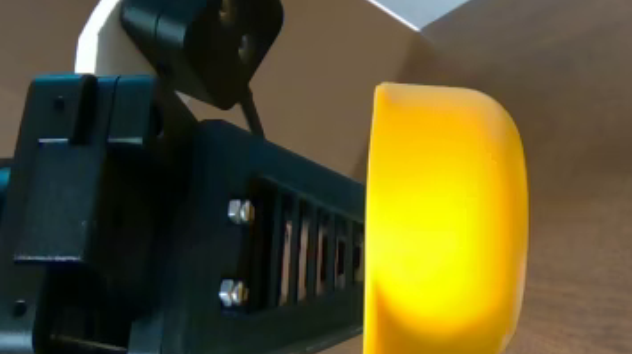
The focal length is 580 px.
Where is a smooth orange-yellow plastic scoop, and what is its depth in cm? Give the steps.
Location: (447, 198)
Opposite edges: (365, 273), (522, 279)
Span in pixels = √((522 - 365)² + (279 - 273)²) = 157 px
True span ≈ 2.9 cm
Depth = focal length × true span / span in pixels = 580 × 2.9 / 157 = 10.7 cm
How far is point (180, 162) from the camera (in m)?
0.15
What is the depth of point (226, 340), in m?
0.14
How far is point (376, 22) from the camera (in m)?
1.00
